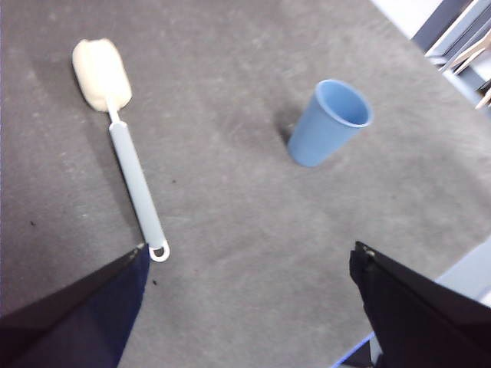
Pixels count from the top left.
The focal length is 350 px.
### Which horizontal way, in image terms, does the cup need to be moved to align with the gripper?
left

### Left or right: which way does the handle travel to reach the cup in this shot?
right

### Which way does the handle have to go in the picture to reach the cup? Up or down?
up

